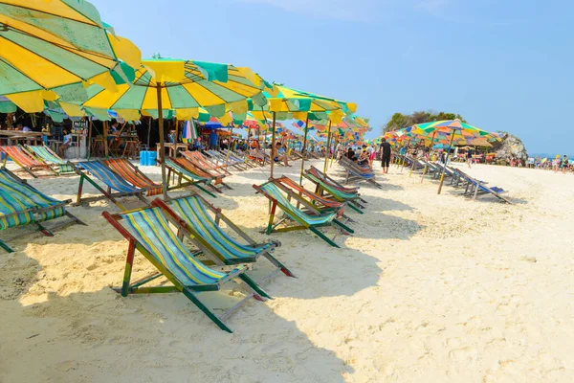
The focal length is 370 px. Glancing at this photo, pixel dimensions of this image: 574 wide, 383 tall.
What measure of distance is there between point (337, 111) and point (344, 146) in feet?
94.0

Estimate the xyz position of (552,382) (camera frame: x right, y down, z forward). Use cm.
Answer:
(173, 125, 244)

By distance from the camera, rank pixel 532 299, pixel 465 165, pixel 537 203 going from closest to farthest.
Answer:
pixel 532 299, pixel 537 203, pixel 465 165

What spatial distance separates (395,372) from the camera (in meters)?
2.43

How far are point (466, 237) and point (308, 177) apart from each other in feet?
9.63

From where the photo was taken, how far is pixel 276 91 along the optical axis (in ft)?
14.7

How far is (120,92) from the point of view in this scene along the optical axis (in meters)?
4.71

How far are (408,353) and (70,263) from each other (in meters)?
3.19

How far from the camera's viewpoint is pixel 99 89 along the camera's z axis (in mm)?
4379

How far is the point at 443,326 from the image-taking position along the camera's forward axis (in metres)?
3.03

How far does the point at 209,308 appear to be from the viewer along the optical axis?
3.05m

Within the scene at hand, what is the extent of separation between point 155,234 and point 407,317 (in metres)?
2.25

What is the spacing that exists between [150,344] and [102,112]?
161 inches

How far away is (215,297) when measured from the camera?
10.7 feet

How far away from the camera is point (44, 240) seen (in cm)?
423

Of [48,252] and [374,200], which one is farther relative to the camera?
[374,200]

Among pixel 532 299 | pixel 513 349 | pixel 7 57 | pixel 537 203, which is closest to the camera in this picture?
pixel 7 57

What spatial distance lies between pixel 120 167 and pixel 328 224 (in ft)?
12.7

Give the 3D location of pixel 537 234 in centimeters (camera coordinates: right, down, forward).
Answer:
(444, 76, 662)

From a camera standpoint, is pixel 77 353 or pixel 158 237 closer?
pixel 77 353

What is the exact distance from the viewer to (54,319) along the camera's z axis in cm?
269

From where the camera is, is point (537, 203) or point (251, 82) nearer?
point (251, 82)

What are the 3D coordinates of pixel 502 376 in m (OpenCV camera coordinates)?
(1.43, 1.22, 2.47)
